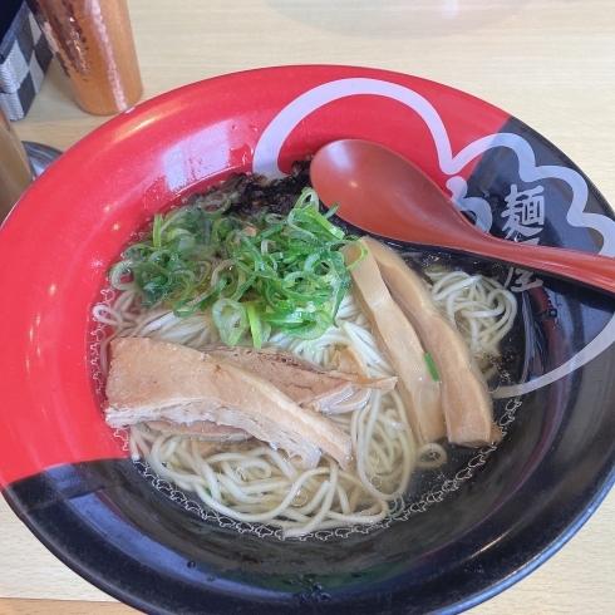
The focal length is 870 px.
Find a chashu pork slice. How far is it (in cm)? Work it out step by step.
Pixel: (212, 398)
Endpoints: (109, 368), (350, 443)
Size in pixels = sqrt((350 - 109)^2 + (443 - 368)^2) = 252 px
True size ≈ 8.4 cm
Distance = focal length * true size / size in pixels = 870 * 8.4 / 252 = 29.0 cm
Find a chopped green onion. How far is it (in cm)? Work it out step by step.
Pixel: (255, 271)
Endpoints: (119, 261), (348, 274)
Size in pixels = sqrt((348 - 119)^2 + (274 - 261)^2) = 229 px
True size ≈ 8.1 cm
Distance = focal length * true size / size in pixels = 870 * 8.1 / 229 = 30.8 cm
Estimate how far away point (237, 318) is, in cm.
30.4
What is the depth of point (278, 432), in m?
0.287
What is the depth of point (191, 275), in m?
0.314
